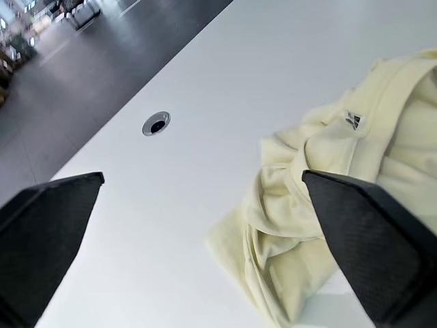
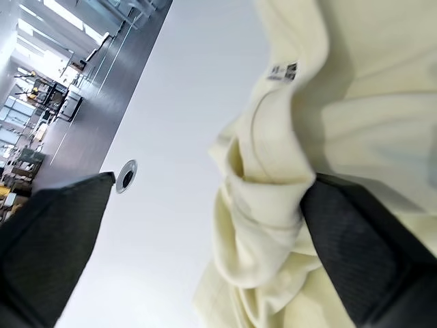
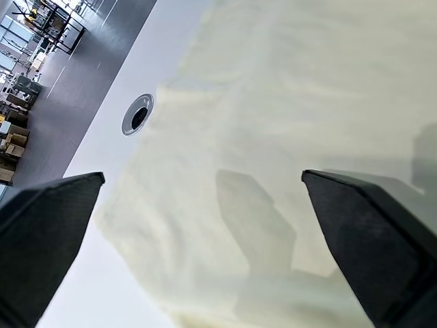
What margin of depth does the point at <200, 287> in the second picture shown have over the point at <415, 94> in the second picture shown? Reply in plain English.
How much farther the point at <200, 287> in the second picture shown is than the point at <415, 94> in the second picture shown from the camera: 7.7 cm.
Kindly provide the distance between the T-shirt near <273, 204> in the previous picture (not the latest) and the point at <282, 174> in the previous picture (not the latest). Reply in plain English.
The 3D distance between the T-shirt near <273, 204> in the previous picture (not the latest) and the point at <282, 174> in the previous picture (not the latest) comes to 1.5 cm.
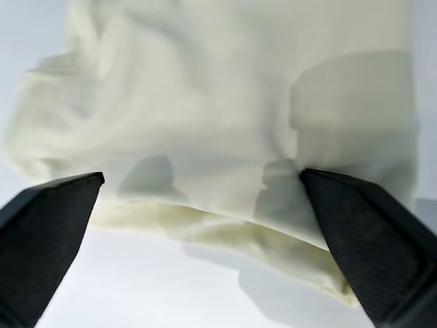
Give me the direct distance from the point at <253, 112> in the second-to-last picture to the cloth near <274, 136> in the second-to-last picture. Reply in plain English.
The straight-line distance between the point at <253, 112> in the second-to-last picture and the cloth near <274, 136> in the second-to-last picture is 3.1 cm.
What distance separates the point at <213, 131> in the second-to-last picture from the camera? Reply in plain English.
Looking through the camera, the point at <213, 131> in the second-to-last picture is about 17.5 cm away.
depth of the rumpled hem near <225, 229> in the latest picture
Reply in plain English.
From the lens, the rumpled hem near <225, 229> in the latest picture is about 10.0 cm away.
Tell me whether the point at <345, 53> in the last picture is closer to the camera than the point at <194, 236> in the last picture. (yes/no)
yes
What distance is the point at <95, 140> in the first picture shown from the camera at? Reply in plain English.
Measured from the camera, the point at <95, 140> in the first picture shown is 48.2 cm away.
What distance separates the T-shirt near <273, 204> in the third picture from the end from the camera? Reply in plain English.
The T-shirt near <273, 204> in the third picture from the end is at a depth of 8.8 cm.
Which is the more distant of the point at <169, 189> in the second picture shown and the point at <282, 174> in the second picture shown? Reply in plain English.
Comparing the point at <282, 174> in the second picture shown and the point at <169, 189> in the second picture shown, the more distant object is the point at <169, 189> in the second picture shown.
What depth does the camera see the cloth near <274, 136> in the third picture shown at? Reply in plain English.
In camera coordinates, the cloth near <274, 136> in the third picture shown has a depth of 13.4 cm.
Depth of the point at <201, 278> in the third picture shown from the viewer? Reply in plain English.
Measured from the camera, the point at <201, 278> in the third picture shown is 12.8 cm away.
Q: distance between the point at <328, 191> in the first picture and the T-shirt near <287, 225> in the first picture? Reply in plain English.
The estimated distance from the T-shirt near <287, 225> in the first picture to the point at <328, 191> in the first picture is 11.8 cm.
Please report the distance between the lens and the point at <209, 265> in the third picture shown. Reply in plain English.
The camera is separated from the point at <209, 265> in the third picture shown by 12.8 cm.
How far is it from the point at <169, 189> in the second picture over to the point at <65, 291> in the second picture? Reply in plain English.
A string stretched from the point at <169, 189> in the second picture to the point at <65, 291> in the second picture would measure 20.2 cm.
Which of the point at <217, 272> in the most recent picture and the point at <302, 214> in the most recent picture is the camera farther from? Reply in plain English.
Of the point at <217, 272> in the most recent picture and the point at <302, 214> in the most recent picture, the camera is farther from the point at <217, 272> in the most recent picture.
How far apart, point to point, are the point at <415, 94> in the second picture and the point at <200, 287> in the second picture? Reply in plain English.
The distance separating the point at <415, 94> in the second picture and the point at <200, 287> in the second picture is roughly 17.7 cm.
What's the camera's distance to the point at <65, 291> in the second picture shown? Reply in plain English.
The picture puts the point at <65, 291> in the second picture shown at a depth of 6.5 cm.
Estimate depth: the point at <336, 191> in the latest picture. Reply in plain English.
The camera sees the point at <336, 191> in the latest picture at a depth of 7.2 cm.
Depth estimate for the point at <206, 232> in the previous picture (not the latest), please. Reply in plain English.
The z-distance from the camera to the point at <206, 232> in the previous picture (not the latest) is 13.9 cm.
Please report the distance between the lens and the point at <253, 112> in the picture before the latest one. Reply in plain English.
The distance from the camera to the point at <253, 112> in the picture before the latest one is 15.3 cm.
